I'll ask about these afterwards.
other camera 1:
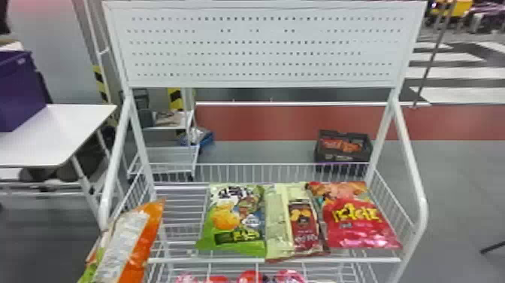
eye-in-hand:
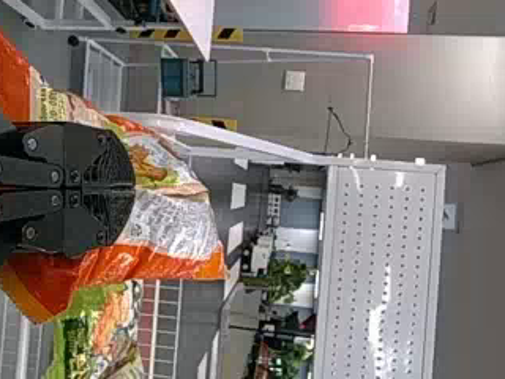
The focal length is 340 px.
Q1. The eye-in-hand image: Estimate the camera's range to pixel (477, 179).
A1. 2.71 m

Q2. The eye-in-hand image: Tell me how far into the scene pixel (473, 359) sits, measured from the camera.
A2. 2.53 m

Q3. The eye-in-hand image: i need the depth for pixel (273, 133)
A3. 2.22 m

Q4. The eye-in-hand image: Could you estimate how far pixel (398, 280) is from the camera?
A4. 0.57 m

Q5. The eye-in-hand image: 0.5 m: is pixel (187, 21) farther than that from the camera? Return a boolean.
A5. true

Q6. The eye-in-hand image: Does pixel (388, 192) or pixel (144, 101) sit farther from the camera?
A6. pixel (144, 101)

